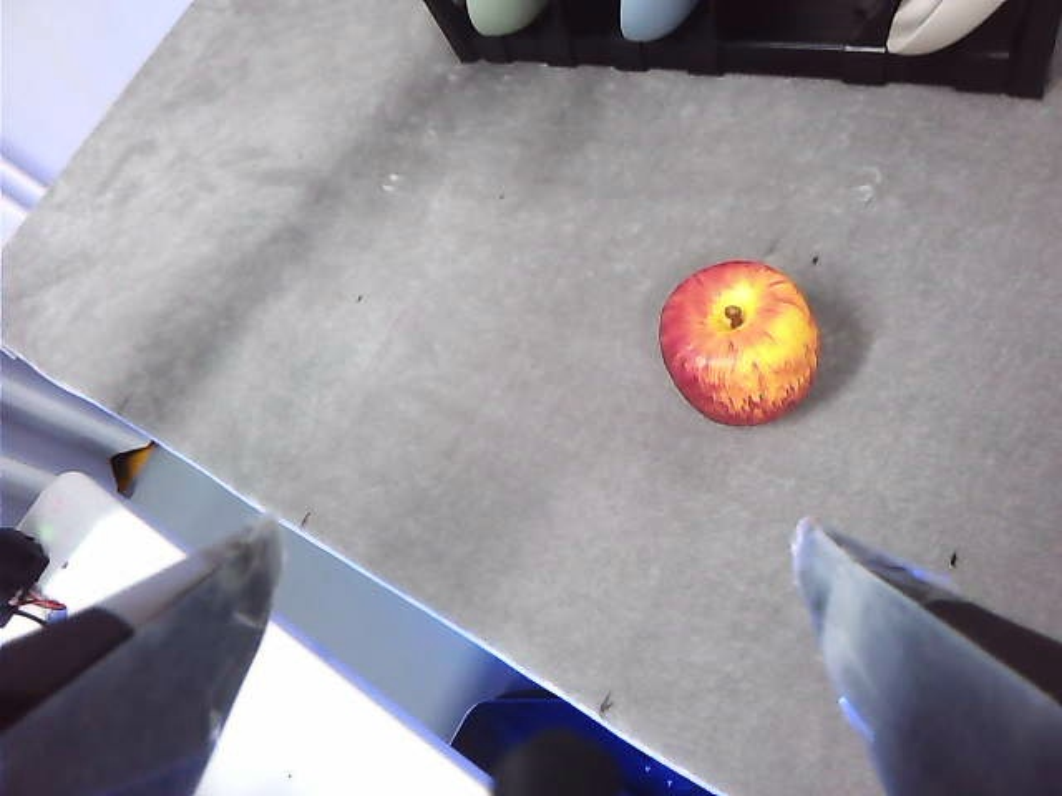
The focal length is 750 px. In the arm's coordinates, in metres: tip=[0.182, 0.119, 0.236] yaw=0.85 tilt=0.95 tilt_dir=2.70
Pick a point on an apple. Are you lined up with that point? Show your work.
Apple: at (739, 340)
Where the gripper would land if it went straight down: (733, 713)
Offset right in the image ≈ 0.030 m
Offset up in the image ≈ 0.140 m
Image right, in the arm's axes = (cos(yaw), sin(yaw)) = (cos(0.85), sin(0.85)) = (0.660, 0.751)
Image up, in the arm's axes = (-sin(yaw), cos(yaw)) = (-0.751, 0.660)
Move = offset right × image right + offset up × image up = 0.030 × (0.660, 0.751) + 0.140 × (-0.751, 0.660) = (-0.085, 0.115) m
New position = tip + move = (0.182, 0.119) + (-0.085, 0.115) = (0.097, 0.234) m
Distance to move = √((-0.085)² + 0.115²) = 0.143 m
Lined up (within 0.02 m)? 0.143 ≥ 0.02, so no
